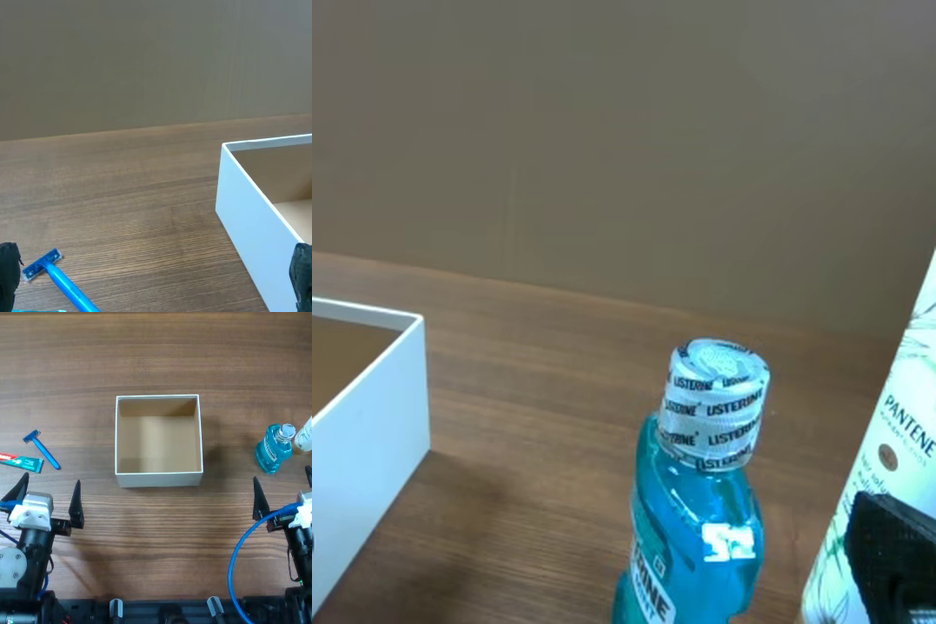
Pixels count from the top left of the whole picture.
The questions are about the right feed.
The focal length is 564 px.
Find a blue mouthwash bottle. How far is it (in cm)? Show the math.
Pixel: (694, 521)
Opposite edges: (636, 477), (754, 494)
Size in pixels = √((754 - 636)² + (494 - 477)²) = 119 px
True size ≈ 4.0 cm
Distance = focal length × true size / size in pixels = 564 × 4.0 / 119 = 19.0 cm
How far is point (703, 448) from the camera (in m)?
0.174
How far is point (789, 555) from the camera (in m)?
0.326
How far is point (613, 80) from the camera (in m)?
0.542
